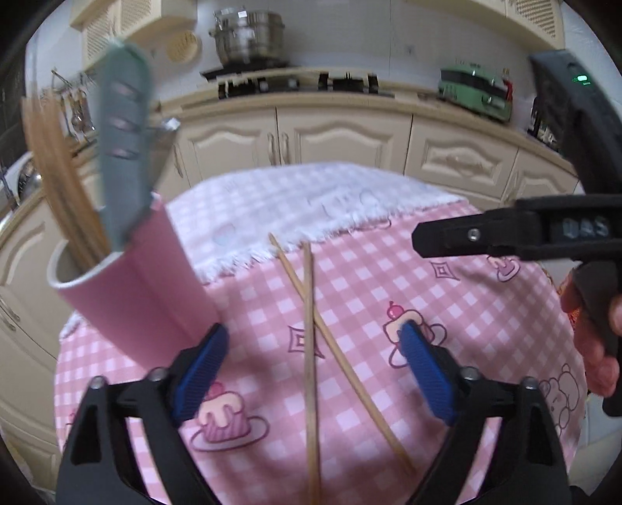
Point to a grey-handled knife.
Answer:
(124,136)

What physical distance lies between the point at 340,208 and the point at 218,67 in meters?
1.34

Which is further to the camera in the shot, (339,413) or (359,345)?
(359,345)

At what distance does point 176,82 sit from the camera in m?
0.98

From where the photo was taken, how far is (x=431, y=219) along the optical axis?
0.27 m

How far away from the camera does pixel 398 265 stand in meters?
0.21

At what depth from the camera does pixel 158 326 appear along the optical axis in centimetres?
10.3

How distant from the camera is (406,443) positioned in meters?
0.11

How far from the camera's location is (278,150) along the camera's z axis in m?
0.72

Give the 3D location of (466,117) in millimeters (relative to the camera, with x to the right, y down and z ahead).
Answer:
(461, -432, 515)

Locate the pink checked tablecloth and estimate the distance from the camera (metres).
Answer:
(467, 311), 0.173 metres

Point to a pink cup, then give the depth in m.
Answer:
(132, 288), 0.082 m

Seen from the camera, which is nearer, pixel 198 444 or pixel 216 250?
pixel 198 444

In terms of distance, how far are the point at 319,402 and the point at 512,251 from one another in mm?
134

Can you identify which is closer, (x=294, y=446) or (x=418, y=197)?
(x=294, y=446)

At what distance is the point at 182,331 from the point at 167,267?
1.57 inches

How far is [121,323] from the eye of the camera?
8.7 cm

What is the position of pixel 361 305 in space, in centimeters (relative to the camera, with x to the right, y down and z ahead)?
(3.8, 3.6, 18.5)

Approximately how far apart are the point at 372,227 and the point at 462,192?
2.191ft

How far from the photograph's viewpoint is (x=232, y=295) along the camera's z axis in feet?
0.64
